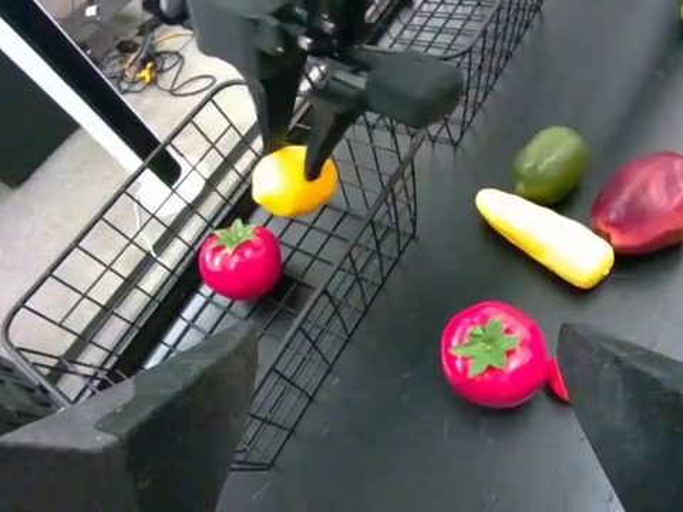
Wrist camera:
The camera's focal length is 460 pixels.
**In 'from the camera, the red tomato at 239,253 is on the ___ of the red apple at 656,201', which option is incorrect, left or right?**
right

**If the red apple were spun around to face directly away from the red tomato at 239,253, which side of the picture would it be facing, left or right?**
right

